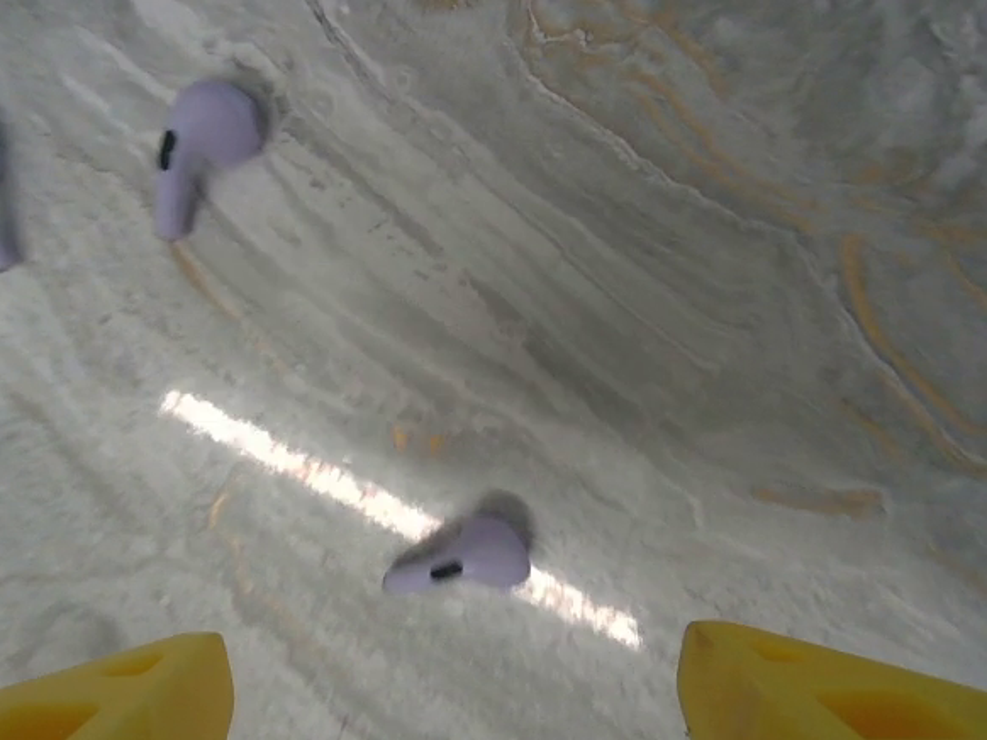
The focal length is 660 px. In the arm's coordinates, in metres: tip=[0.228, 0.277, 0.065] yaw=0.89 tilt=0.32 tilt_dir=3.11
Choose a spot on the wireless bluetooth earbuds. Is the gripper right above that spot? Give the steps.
Wireless bluetooth earbuds: pixel (463, 555)
Going straight down, the gripper lands at: (493, 545)
Gap right in the picture ≈ -0.005 m
Gap up in the picture ≈ -0.002 m
Picture right, in the arm's axes = (cos(yaw), sin(yaw)) = (cos(0.89), sin(0.89)) = (0.629, 0.777)
Picture up, in the arm's axes = (-sin(yaw), cos(yaw)) = (-0.777, 0.629)
Move = gap right · picture right + gap up · picture up = -0.005 · (0.629, 0.777) + (-0.002) · (-0.777, 0.629) = (-0.002, -0.005) m
Target = tip + move = (0.228, 0.277) + (-0.002, -0.005) = (0.226, 0.272) m
Length of the move = √((-0.002)² + (-0.005)²) = 0.005 m
Lined up (within 0.02 m)? 0.005 < 0.02, so yes
